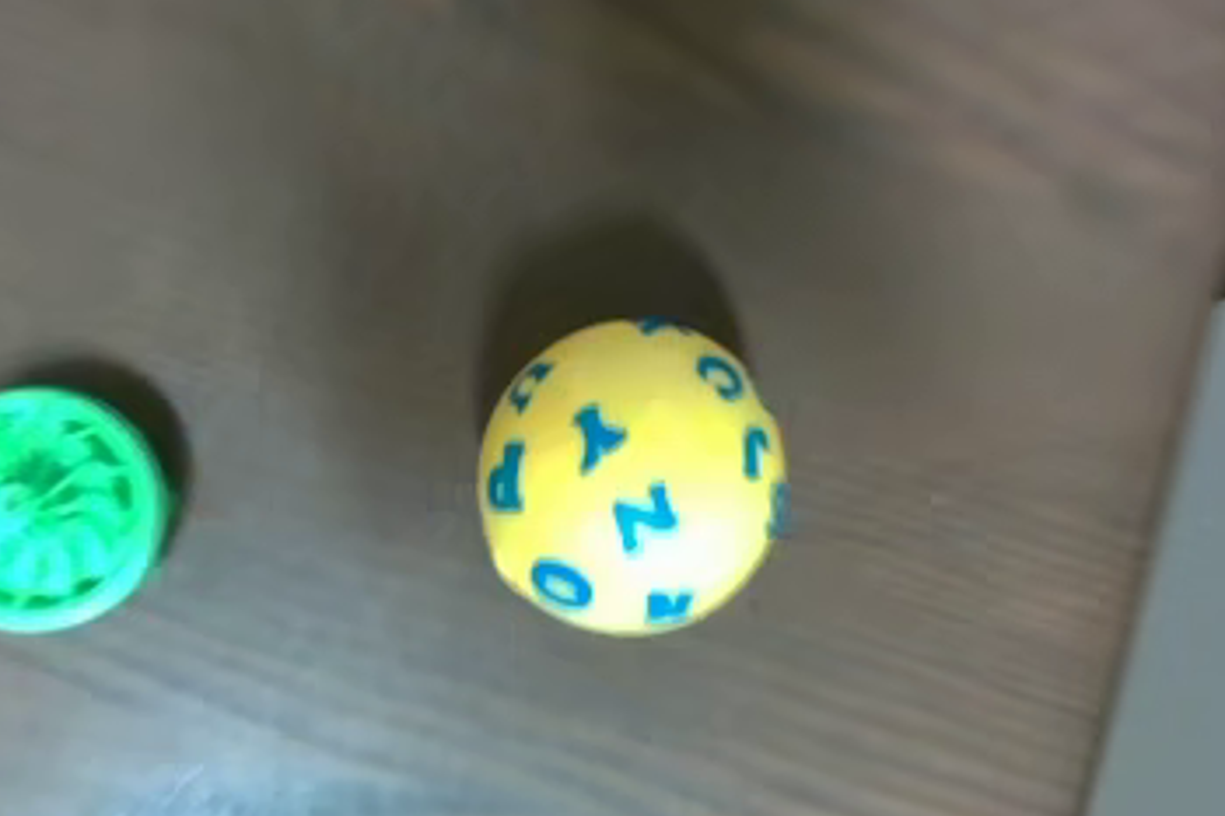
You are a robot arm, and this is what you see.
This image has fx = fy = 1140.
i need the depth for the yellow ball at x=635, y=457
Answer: 0.21 metres
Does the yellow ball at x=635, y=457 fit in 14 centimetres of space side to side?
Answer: yes
